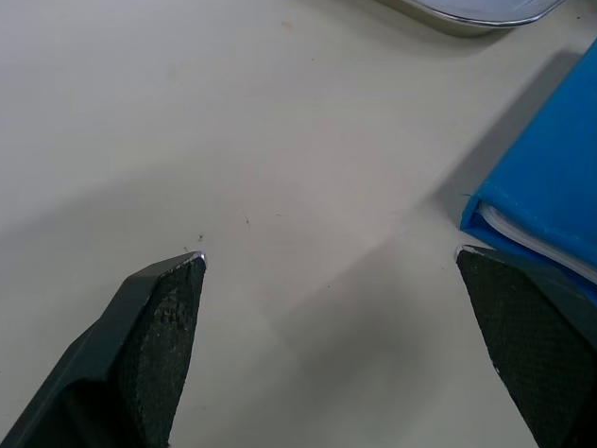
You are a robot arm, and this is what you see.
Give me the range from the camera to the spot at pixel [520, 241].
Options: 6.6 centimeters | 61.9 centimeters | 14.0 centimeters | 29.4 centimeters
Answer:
14.0 centimeters
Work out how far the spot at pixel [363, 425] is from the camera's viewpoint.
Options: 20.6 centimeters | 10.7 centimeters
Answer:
10.7 centimeters
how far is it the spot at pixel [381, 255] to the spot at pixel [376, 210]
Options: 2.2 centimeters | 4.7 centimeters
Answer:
2.2 centimeters
